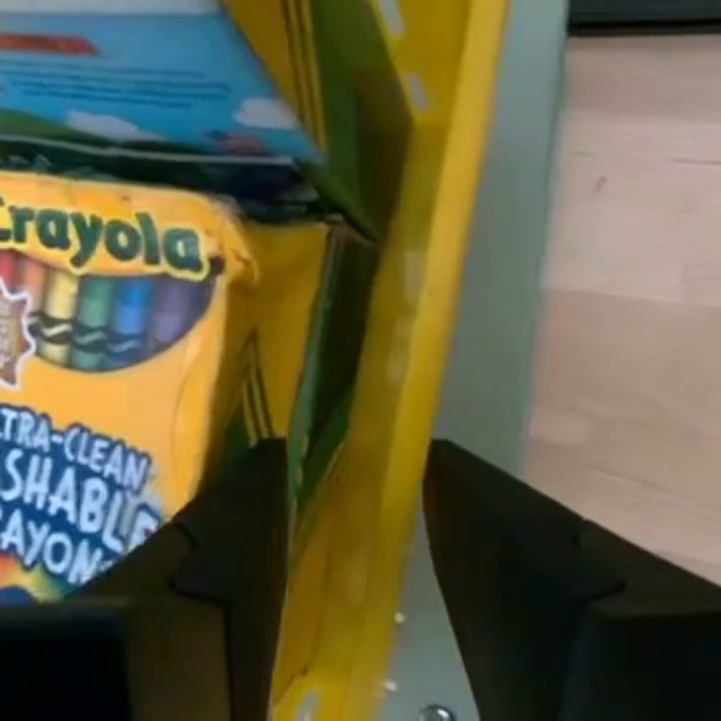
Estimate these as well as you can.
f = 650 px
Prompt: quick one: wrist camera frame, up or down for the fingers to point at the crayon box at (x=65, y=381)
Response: Up.

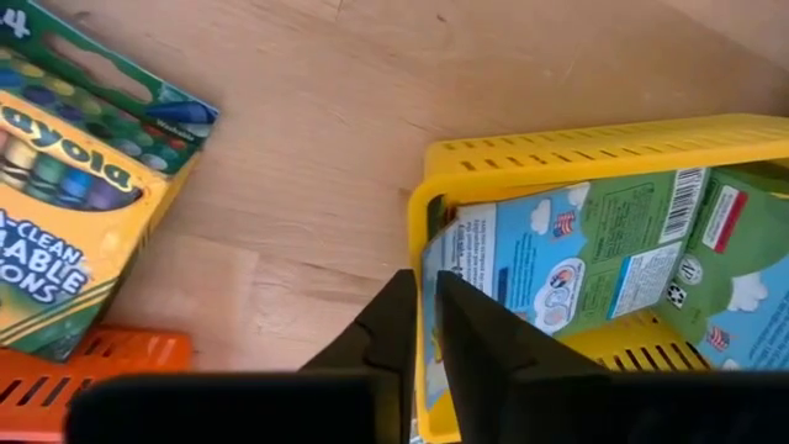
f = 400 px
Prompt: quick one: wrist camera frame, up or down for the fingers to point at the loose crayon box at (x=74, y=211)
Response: Up.

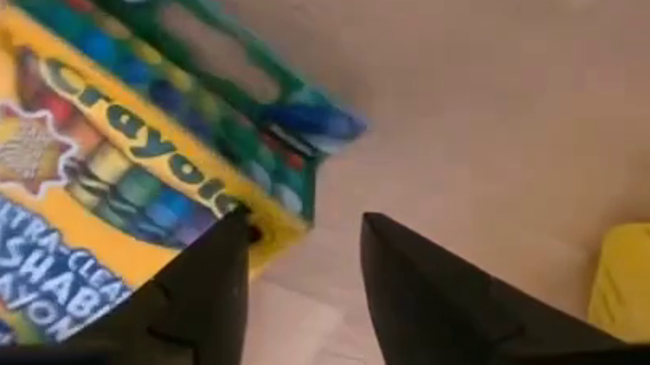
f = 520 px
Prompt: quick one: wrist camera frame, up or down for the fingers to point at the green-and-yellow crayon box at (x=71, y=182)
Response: Up.

